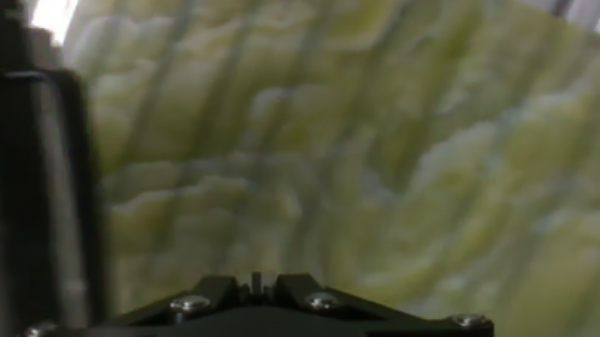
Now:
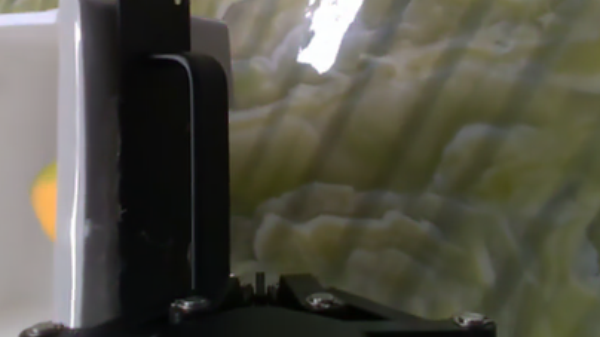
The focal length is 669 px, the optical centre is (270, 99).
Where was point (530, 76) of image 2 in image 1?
[309, 43]
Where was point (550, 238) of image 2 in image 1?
[340, 171]
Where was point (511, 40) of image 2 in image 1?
[290, 15]
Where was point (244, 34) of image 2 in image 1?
hidden
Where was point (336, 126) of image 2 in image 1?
[146, 109]
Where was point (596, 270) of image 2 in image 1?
[374, 188]
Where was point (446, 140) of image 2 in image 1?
[247, 105]
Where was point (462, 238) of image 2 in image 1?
[272, 185]
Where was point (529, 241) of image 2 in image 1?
[325, 177]
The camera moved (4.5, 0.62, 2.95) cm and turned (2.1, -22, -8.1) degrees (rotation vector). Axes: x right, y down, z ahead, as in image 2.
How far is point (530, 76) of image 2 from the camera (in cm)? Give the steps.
In image 1: (309, 43)
Lens distortion: small
Corrected for the turn = (309, 43) rotated by (-2.1, 22, 8.1) degrees = (592, 90)
Disparity in x = 592 − 530 = 62 px
Pixels from centre = 592 − 270 = 322 px
Depth = (focal length × move right − pixels from centre × move ahead) / disparity = (669 × 4.5 − 322 × 2.95) / 62 = (3010.5 − 949.9) / 62 = 2060.6 / 62 = 33.2 cm
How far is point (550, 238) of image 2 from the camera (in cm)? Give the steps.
In image 1: (340, 171)
Lens distortion: small
Corrected for the turn = (340, 171) rotated by (-2.1, 22, 8.1) degrees = (611, 237)
Disparity in x = 611 − 550 = 61 px
Pixels from centre = 611 − 270 = 341 px
Depth = (focal length × move right − pixels from centre × move ahead) / disparity = (669 × 4.5 − 341 × 2.95) / 61 = (3010.5 − 1005.95) / 61 = 2004.55 / 61 = 32.9 cm
